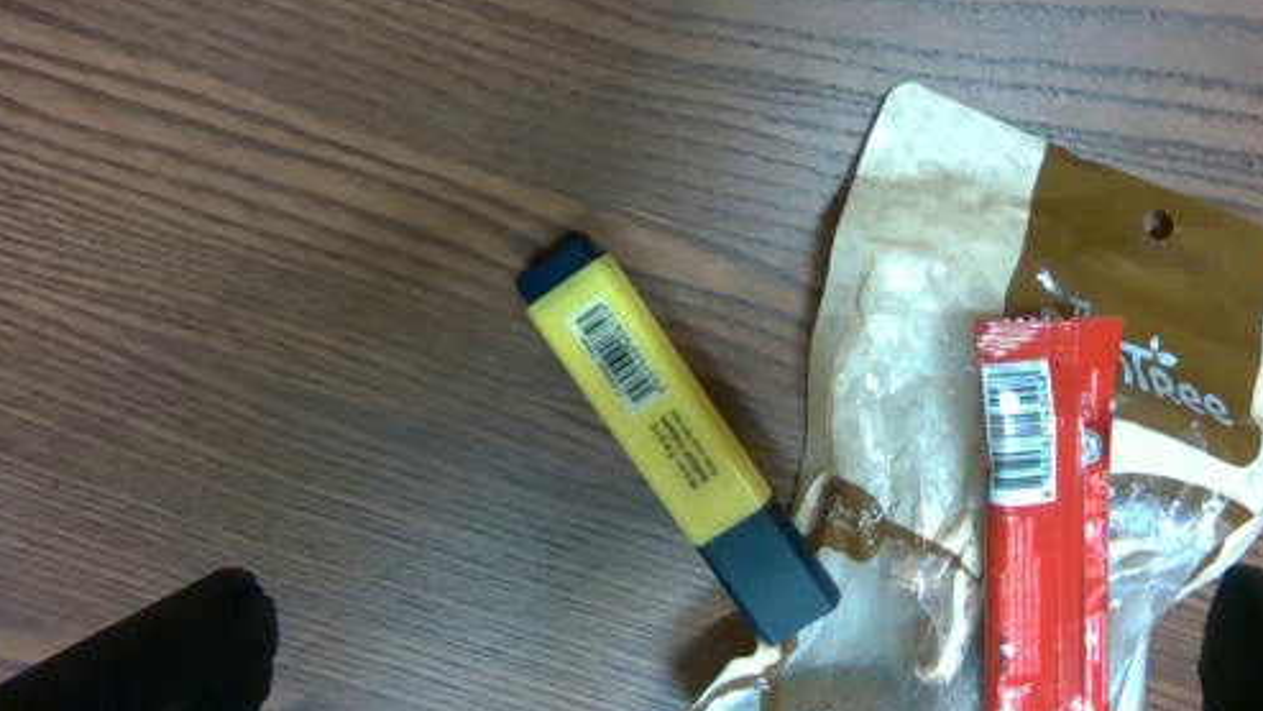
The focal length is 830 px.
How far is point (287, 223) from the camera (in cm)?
21.3
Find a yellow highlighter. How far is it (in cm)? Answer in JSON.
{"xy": [586, 308], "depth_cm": 20.4}
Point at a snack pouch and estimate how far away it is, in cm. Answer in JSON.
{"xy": [995, 228], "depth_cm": 20.3}
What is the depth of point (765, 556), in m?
0.21
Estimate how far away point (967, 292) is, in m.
0.20
